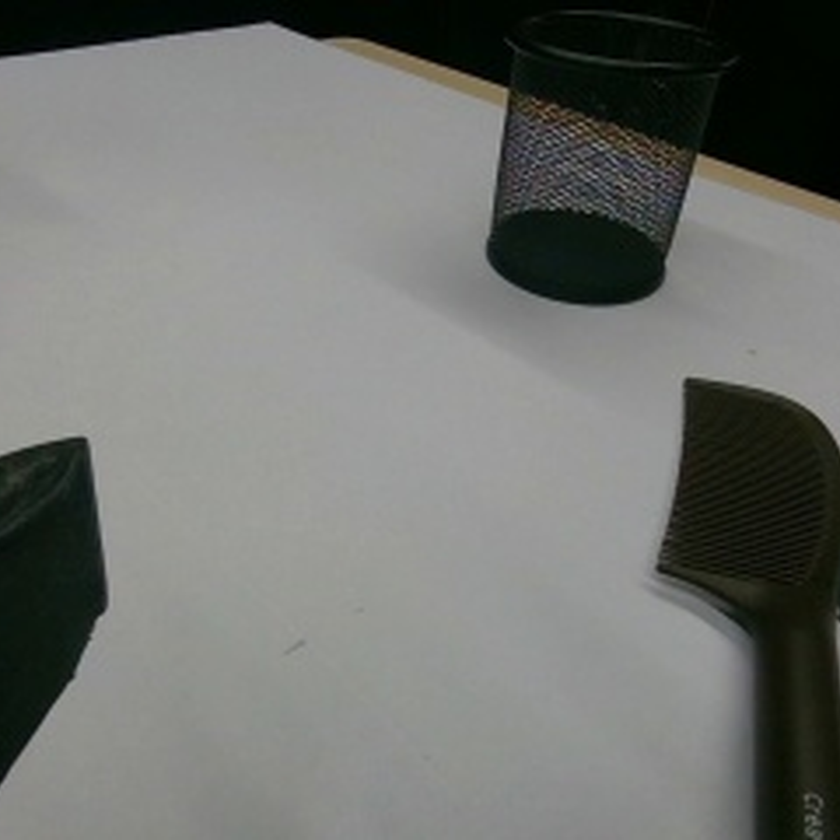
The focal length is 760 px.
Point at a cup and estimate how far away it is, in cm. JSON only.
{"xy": [614, 75], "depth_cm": 26.9}
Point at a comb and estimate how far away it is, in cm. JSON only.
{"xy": [754, 537], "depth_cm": 21.9}
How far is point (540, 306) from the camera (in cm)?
32.7
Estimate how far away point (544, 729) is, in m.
0.18
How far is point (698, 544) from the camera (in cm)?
21.7
